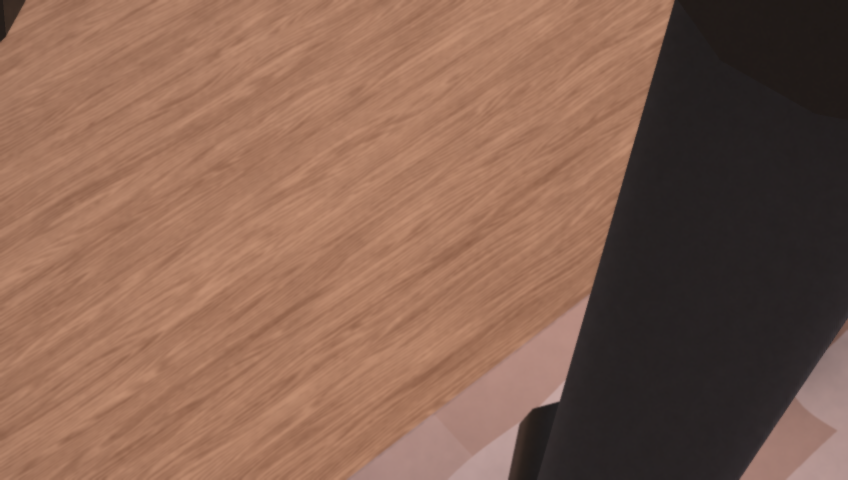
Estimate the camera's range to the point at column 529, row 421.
0.568 m
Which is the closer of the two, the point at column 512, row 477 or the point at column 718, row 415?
The point at column 718, row 415
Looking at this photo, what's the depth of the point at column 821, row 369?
0.707 m
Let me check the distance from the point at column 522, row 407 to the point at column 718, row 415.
0.345 m
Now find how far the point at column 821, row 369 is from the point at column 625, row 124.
0.939 m
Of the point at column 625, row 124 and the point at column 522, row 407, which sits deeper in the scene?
The point at column 625, row 124
